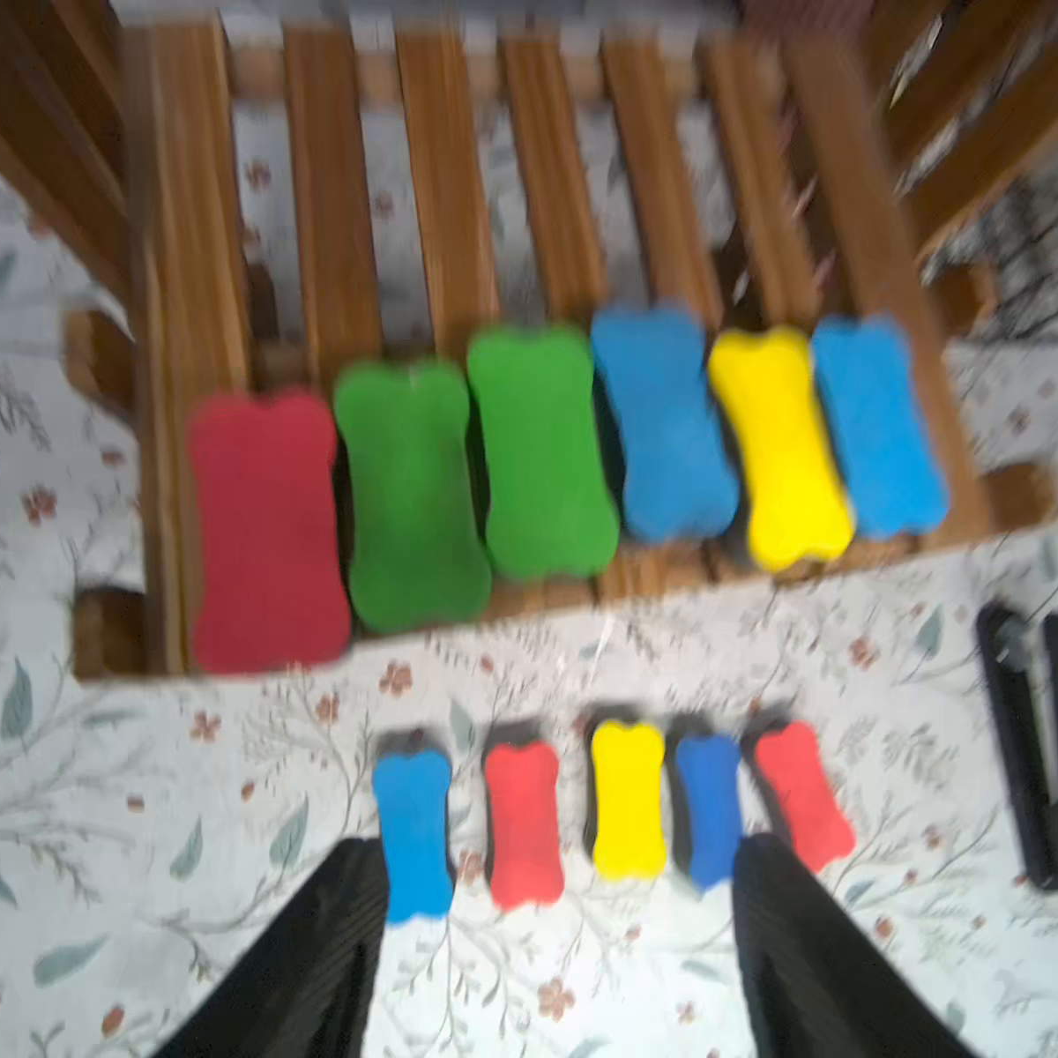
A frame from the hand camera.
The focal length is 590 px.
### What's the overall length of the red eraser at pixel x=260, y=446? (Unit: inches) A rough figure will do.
~3 inches

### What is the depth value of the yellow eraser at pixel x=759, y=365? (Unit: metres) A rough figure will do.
~0.19 metres

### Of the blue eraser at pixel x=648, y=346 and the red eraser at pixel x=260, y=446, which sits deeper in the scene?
the blue eraser

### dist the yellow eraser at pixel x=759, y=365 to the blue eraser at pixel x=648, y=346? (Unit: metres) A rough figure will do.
~0.04 metres

